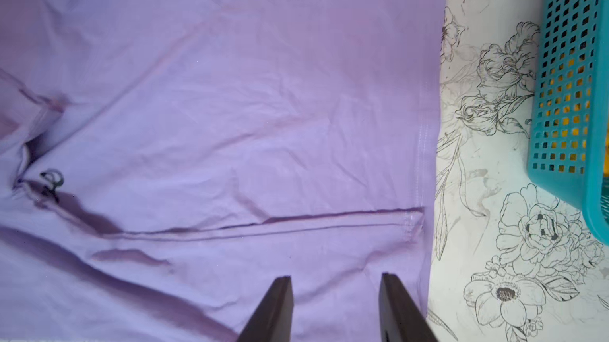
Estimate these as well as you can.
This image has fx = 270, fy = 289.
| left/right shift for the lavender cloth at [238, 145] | Left by 10.6 centimetres |
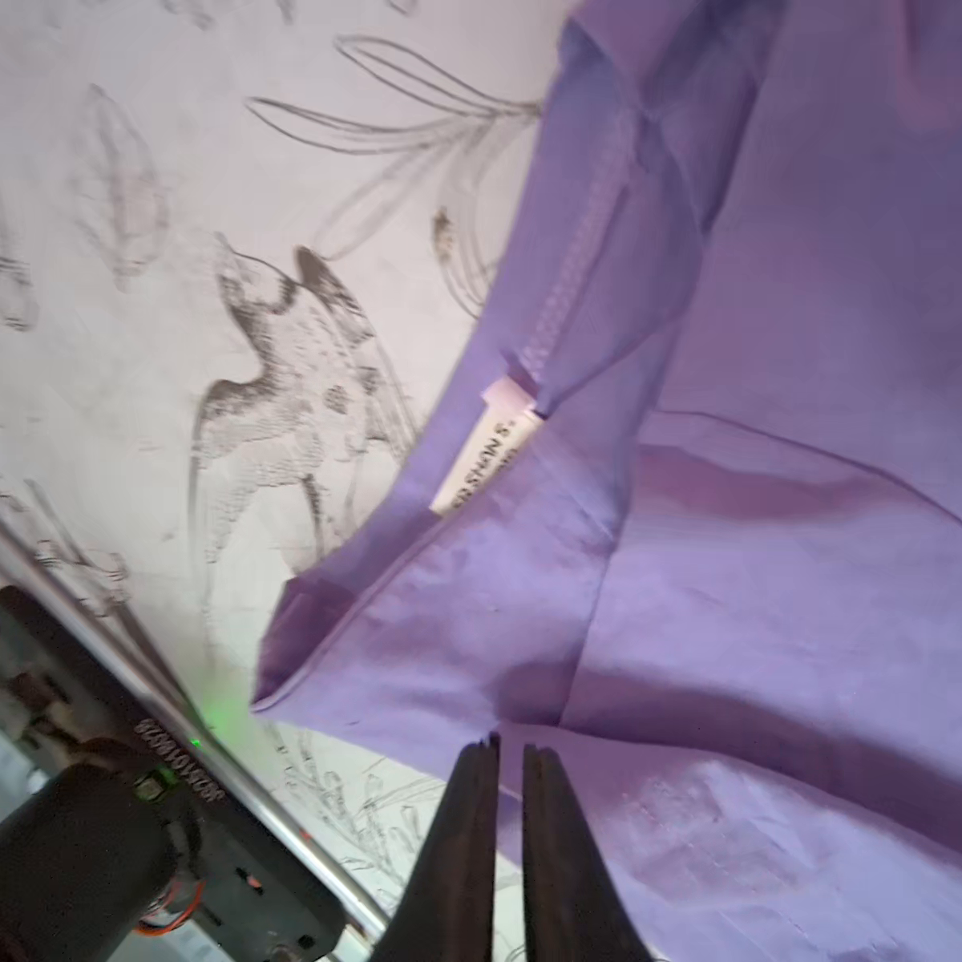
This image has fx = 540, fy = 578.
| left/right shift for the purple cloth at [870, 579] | Right by 8.4 centimetres |
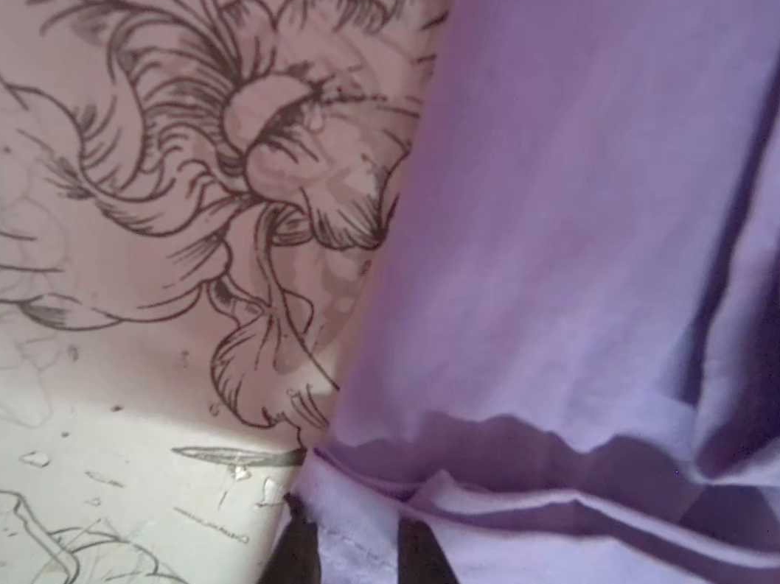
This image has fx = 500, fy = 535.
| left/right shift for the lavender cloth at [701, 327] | Right by 6.6 centimetres |
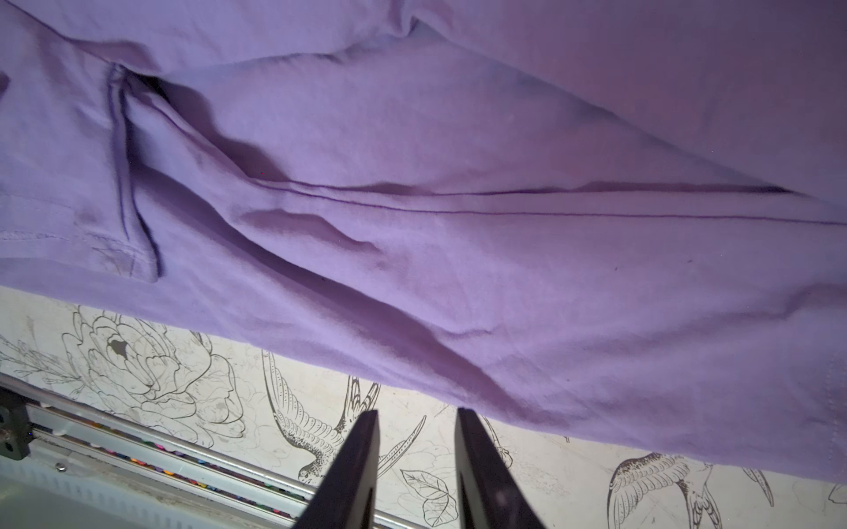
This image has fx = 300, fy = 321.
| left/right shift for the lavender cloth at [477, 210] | Right by 2.9 centimetres |
